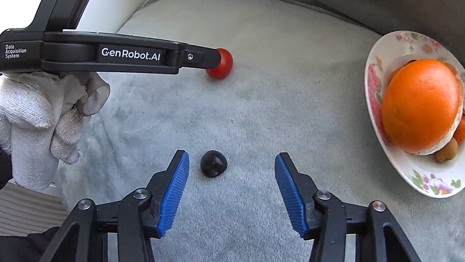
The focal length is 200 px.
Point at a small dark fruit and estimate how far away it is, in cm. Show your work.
Pixel: (213, 164)
Edge pixels: (202, 174), (223, 154)
Size in pixels = sqrt((223 - 202)^2 + (174 - 154)^2) = 29 px
Real size: about 2.5 cm
Depth = focal length * real size / size in pixels = 200 * 2.5 / 29 = 17.2 cm
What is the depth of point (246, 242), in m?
0.133
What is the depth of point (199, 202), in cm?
16.0
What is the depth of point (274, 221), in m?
0.137
